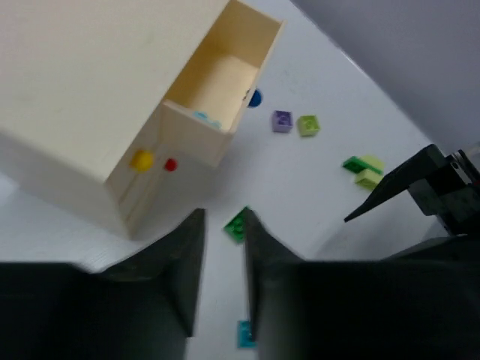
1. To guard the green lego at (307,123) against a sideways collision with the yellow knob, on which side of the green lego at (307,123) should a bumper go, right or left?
Left.
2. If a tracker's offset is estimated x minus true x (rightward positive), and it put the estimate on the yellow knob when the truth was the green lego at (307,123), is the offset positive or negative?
Negative.
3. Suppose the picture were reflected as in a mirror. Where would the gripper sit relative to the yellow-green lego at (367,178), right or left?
Right.
